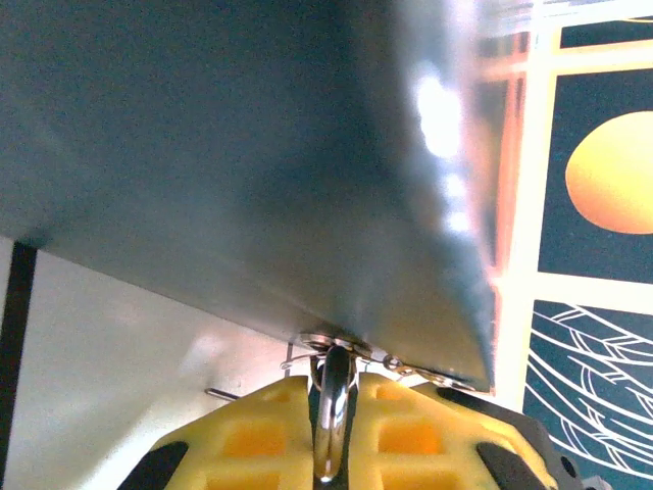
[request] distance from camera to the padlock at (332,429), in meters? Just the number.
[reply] 0.072
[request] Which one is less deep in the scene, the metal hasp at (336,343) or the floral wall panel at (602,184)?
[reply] metal hasp
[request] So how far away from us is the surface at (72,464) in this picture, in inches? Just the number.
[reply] 3.2
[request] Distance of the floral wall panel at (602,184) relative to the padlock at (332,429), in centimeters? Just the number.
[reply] 66.6
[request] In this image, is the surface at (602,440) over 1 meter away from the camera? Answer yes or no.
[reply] no
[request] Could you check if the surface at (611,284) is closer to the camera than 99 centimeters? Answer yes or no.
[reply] yes
